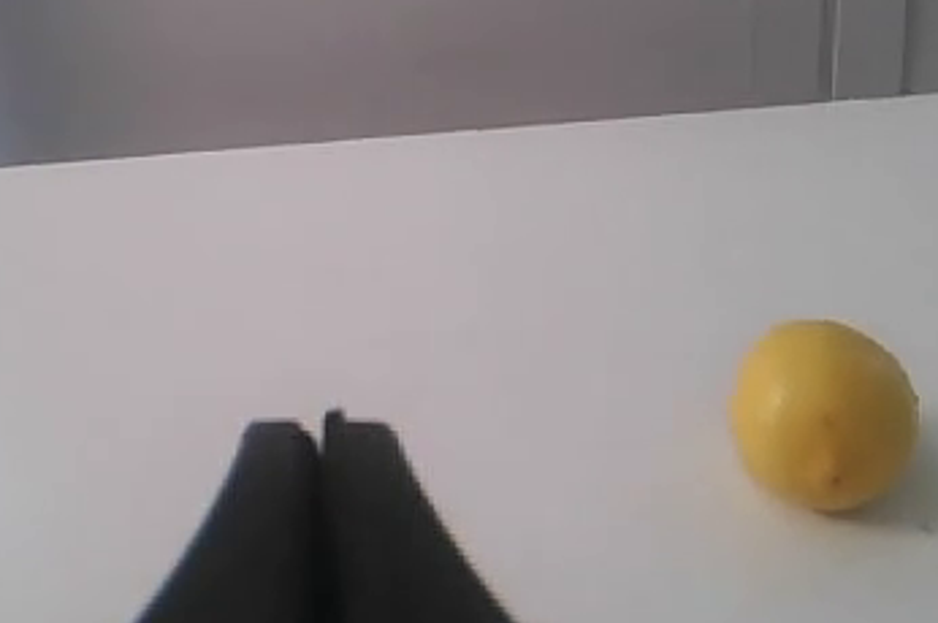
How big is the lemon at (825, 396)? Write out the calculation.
Real span ≈ 5.9 cm
Edge pixels: (825, 320), (825, 513)
Apparent span = 513 - 320 = 193 px
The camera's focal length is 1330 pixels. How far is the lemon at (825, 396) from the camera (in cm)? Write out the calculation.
Distance = focal length * real span / apparent span = 1330 * 5.9 / 193 = 40.7 cm
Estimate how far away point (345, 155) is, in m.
0.757
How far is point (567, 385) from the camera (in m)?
0.509
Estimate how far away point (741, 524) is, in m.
0.425
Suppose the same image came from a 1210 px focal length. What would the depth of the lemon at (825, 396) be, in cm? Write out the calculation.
Distance = focal length * real span / apparent span = 1210 * 5.9 / 193 = 37.0 cm
